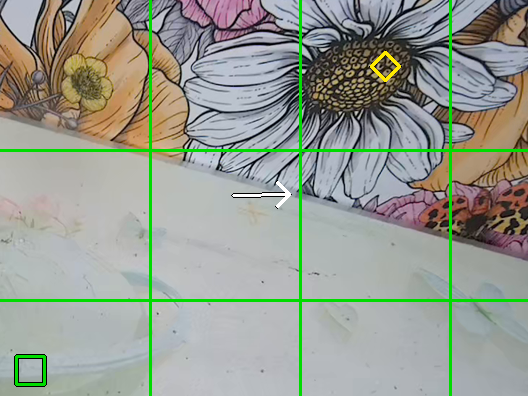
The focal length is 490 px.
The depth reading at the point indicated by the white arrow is 66.6 centimeters.
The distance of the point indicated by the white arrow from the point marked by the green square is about 43.3 centimeters.
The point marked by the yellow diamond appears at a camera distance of 61.3 centimeters.
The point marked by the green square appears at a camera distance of 28.4 centimeters.
